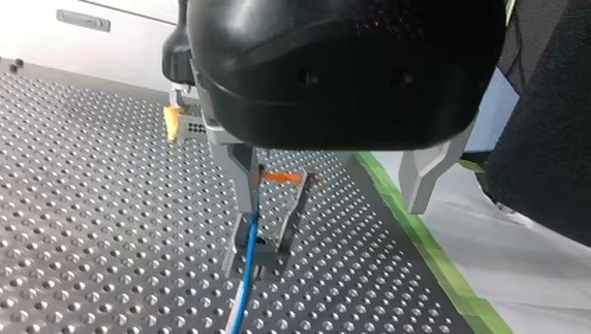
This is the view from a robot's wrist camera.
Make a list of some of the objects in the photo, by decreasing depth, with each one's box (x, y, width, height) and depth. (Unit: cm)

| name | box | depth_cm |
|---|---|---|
| green tape | [459, 160, 26, 14] | 92.8 |
| green tape | [357, 152, 156, 182] | 42.9 |

